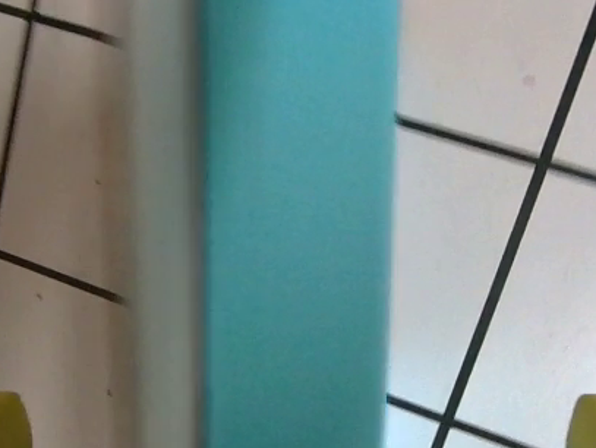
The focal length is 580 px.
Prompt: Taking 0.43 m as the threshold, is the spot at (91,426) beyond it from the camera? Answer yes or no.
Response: no

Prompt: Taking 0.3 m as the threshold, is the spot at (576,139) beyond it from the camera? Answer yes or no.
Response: no

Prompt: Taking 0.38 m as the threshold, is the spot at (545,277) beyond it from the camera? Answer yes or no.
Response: no

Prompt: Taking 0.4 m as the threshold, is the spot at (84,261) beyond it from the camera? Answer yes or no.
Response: no

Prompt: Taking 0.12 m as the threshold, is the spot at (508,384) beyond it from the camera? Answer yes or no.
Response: yes

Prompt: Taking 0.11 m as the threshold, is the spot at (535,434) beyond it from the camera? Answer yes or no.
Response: yes

